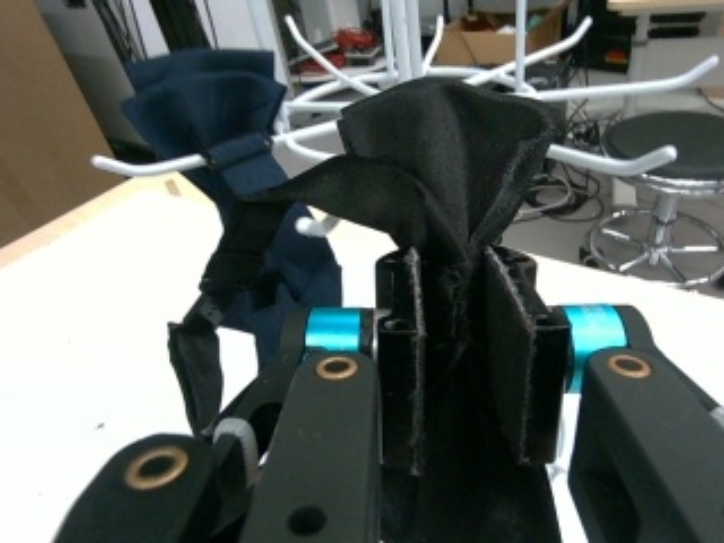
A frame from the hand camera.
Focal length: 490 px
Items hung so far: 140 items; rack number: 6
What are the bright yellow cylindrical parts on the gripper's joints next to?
They're bright blue, not yellow; they're next to the gripper's jaws

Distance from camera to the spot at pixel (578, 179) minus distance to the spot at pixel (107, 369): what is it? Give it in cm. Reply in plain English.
The additional distance from the camera to the spot at pixel (578, 179), beyond the spot at pixel (107, 369), is 129.3 cm.

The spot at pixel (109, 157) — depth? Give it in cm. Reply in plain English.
The spot at pixel (109, 157) has a depth from the camera of 200.5 cm.

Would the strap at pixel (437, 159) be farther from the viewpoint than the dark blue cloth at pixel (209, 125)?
Nope.

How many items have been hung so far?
So far, 140 items have been hung.

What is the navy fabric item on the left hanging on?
A white rack with prongs

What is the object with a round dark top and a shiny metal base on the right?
A stool

